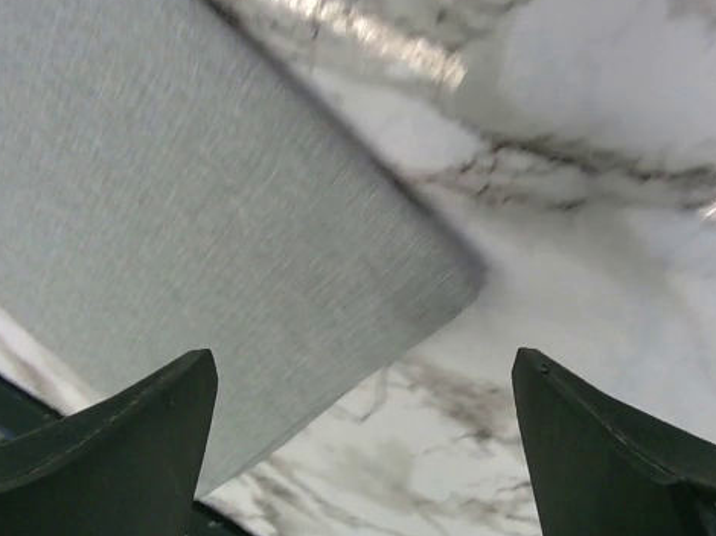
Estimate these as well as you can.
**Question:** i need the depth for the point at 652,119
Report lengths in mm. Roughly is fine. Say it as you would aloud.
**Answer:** one hundred fifty-one millimetres

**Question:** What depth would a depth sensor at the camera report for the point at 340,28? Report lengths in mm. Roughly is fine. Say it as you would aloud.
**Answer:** one hundred seventy-six millimetres

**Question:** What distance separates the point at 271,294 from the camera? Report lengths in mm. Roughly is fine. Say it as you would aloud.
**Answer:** two hundred forty-nine millimetres

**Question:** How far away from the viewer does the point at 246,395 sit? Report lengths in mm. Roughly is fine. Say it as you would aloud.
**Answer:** two hundred ninety-six millimetres

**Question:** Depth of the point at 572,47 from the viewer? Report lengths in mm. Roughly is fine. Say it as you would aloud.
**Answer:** one hundred fifty-one millimetres

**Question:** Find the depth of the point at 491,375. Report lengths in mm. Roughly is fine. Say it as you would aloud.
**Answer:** two hundred twenty millimetres

